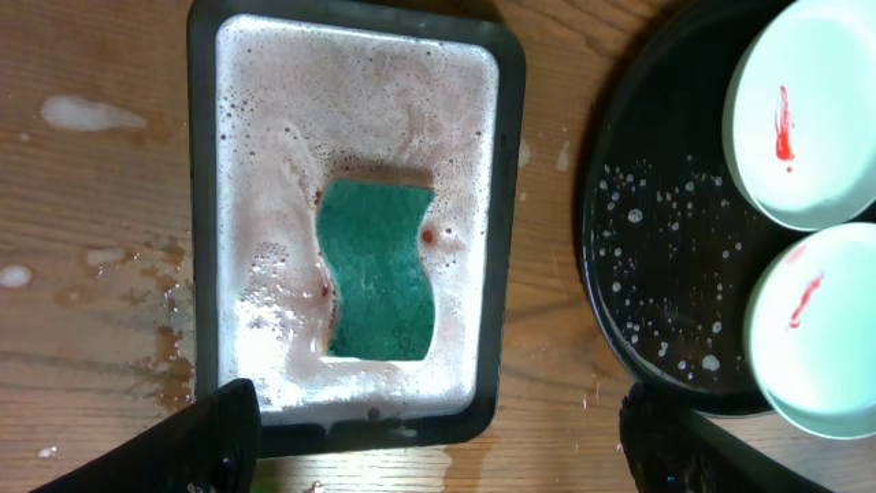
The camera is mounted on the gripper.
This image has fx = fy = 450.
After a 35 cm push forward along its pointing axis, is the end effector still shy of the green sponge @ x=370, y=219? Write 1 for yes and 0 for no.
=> 0
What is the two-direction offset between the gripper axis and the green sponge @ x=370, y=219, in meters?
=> 0.044 m left; 0.032 m down.
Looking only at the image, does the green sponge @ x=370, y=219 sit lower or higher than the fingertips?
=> Higher.
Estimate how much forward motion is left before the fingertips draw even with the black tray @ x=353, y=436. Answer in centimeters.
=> ~14.1 cm.
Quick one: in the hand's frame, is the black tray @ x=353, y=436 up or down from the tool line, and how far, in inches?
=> 6.8 in down.
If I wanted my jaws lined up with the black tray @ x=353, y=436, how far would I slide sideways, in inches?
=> 2.3 in left.
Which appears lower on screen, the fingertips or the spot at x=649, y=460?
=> The spot at x=649, y=460.
